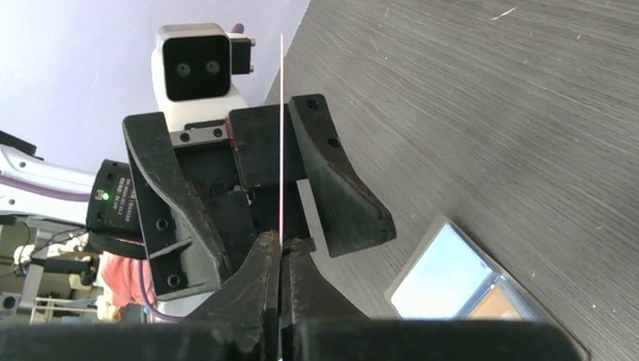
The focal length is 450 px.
[request] the depth at the surface at (1, 24)? Roughly is fine. Write numbers in words.
[reply] twenty-seven inches
[request] Depth estimate for the surface at (487, 274), please. Roughly is fine. Write numbers in words.
[reply] fourteen inches
[request] between the surface at (354, 209) and the surface at (576, 122) which is further from camera
[reply] the surface at (576, 122)
[request] Depth comparison between the surface at (452, 8) and the surface at (316, 91): which is farther?
[reply] the surface at (316, 91)
